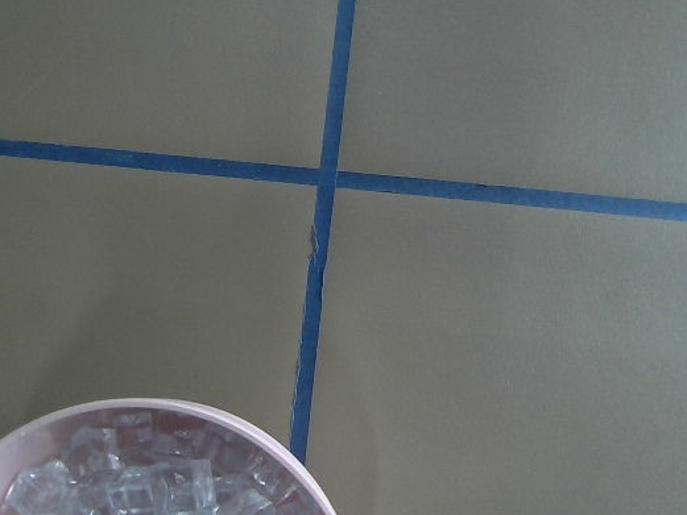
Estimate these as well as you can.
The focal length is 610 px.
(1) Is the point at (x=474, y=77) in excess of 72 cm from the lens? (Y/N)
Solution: N
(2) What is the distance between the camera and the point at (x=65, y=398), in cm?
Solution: I'd estimate 35.7 cm.
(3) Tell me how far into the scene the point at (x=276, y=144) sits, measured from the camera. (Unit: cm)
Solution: 36.0 cm, roughly.
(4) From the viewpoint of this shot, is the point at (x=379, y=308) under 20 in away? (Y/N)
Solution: Y
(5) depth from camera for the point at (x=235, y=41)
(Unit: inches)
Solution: About 14.2 in.
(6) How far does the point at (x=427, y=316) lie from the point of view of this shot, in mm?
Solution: Approximately 358 mm.
